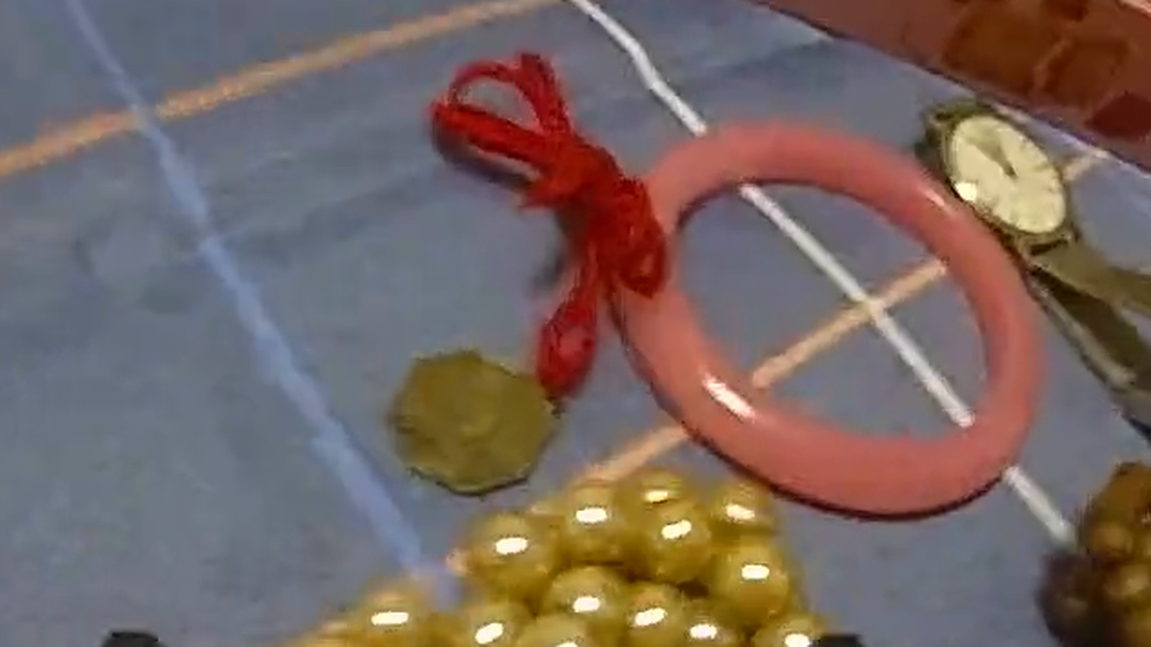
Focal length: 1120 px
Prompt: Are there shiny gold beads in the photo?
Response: Yes, there are.

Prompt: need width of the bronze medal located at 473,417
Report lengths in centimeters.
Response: 2.3

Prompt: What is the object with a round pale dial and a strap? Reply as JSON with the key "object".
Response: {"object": "watch"}

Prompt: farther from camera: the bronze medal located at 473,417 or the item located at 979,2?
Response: item located at 979,2

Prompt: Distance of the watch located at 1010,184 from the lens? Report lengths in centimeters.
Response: 19.7

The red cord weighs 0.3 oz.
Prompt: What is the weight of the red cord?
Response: 0.3 oz

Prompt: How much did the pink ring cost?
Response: I can't tell what the pink ring cost from a photo.

